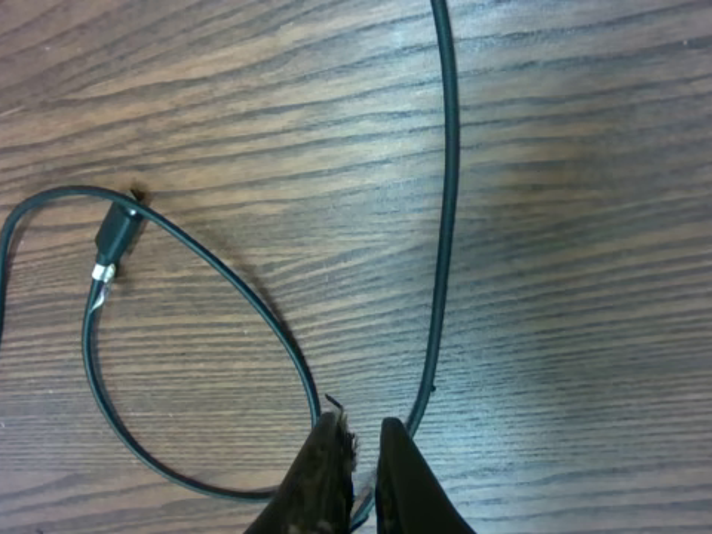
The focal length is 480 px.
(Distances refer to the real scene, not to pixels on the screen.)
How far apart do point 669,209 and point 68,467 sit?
281mm

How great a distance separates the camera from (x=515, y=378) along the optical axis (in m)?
0.165

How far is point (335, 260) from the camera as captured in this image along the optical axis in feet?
0.550

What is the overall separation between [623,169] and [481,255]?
1.88 inches

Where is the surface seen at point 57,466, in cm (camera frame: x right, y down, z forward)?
(-14.9, 9.9, 24.3)

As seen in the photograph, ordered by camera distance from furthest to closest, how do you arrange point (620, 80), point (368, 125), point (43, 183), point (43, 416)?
point (43, 416)
point (43, 183)
point (368, 125)
point (620, 80)

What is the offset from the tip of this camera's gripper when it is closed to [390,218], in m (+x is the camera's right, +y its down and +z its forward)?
(0.009, -0.050, 0.063)

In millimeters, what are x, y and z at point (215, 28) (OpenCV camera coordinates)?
(-44, -75, 152)

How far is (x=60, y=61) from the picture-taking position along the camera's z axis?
0.170 m

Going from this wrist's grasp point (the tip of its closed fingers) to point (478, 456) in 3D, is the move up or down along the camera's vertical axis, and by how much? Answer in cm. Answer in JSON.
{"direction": "down", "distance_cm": 3.6}

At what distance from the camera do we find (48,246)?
0.199m

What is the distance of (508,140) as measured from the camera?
141 millimetres

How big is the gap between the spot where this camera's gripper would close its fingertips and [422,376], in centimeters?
8.2

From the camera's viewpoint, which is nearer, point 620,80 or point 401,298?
point 620,80

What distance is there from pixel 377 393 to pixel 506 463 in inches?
2.14

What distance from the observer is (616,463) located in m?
0.165

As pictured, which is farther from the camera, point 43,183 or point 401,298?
point 43,183

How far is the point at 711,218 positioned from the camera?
0.437ft

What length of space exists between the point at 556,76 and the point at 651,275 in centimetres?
6.6

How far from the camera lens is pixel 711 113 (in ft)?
0.411

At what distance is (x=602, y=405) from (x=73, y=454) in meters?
0.238

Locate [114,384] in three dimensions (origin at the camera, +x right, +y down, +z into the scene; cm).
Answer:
(-10.6, 5.2, 21.4)

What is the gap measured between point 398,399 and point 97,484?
0.166 metres

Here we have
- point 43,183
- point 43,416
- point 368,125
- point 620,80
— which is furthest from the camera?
point 43,416

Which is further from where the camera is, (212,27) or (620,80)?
(212,27)

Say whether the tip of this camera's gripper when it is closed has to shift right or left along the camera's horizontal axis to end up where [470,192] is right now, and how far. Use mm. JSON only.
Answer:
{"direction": "right", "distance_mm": 33}

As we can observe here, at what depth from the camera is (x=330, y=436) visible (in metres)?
0.082
